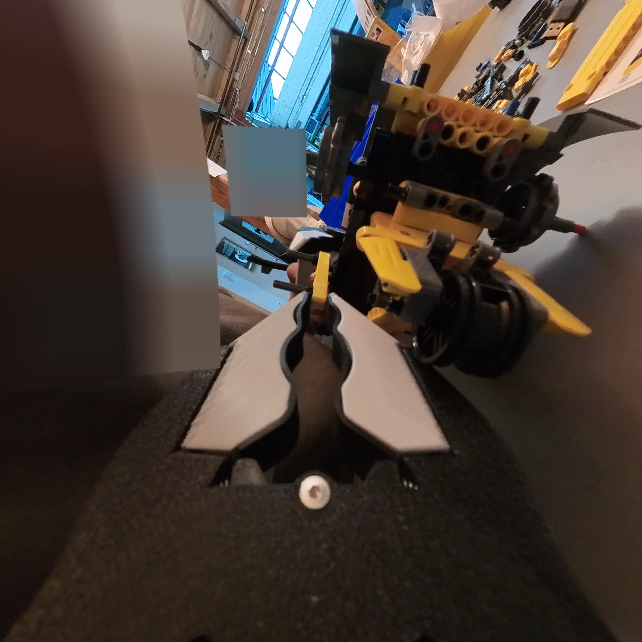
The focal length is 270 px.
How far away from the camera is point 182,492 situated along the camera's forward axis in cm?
5.5

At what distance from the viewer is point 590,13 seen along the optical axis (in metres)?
0.237

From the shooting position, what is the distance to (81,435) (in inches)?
8.32

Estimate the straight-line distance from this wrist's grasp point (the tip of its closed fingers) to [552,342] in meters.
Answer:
0.119

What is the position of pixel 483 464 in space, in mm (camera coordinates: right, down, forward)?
(36, 32, 61)

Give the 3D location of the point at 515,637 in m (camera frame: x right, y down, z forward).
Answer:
(0.027, 0.043, 0.037)

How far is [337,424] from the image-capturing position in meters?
0.075

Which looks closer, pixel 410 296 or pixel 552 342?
pixel 410 296

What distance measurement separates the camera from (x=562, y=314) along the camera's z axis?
0.095 m

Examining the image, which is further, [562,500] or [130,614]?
[562,500]

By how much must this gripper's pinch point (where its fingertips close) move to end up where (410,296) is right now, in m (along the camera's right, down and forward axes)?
(0.030, 0.006, -0.061)

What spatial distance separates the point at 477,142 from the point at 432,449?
0.435 feet

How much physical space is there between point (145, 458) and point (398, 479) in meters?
0.057

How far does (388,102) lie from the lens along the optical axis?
0.400 feet

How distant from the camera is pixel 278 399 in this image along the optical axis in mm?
76

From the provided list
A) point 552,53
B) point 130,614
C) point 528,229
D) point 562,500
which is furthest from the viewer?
point 552,53

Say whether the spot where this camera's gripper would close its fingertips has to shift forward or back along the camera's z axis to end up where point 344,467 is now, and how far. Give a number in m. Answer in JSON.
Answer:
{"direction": "forward", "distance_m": 0.081}

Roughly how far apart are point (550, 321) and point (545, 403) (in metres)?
0.055

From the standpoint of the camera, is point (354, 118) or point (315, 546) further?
point (354, 118)

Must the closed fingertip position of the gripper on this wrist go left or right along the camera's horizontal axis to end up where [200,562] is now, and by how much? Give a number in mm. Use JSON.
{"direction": "left", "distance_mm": 19}

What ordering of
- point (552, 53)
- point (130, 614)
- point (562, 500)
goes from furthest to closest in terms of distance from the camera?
point (552, 53) → point (562, 500) → point (130, 614)

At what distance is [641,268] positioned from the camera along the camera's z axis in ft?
0.379

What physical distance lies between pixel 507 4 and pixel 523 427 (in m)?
0.726

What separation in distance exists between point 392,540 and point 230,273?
4.861m

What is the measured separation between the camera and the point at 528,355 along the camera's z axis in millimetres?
140

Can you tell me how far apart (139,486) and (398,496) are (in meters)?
0.053

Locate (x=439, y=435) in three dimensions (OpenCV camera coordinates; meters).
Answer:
(0.029, 0.028, 0.067)
